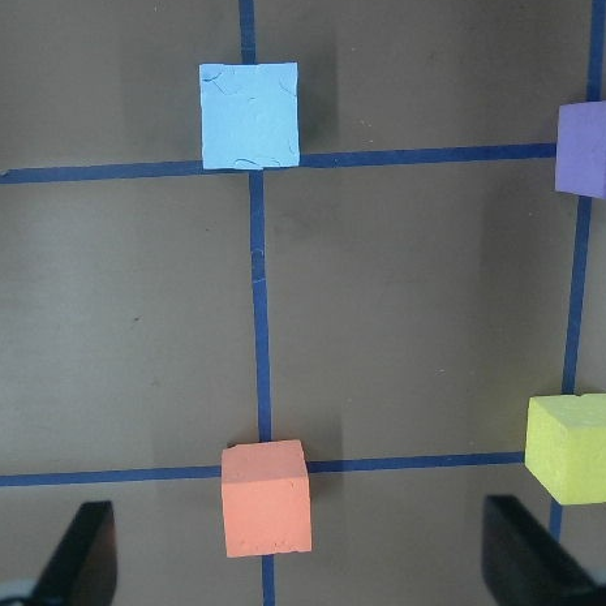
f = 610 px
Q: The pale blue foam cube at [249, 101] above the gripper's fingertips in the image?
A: Yes.
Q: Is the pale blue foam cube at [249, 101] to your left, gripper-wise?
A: Yes
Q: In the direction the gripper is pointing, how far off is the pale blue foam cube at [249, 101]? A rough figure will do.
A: About 0.22 metres along the axis.
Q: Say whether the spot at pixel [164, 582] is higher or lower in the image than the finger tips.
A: In the image, the spot at pixel [164, 582] appears lower than the finger tips.
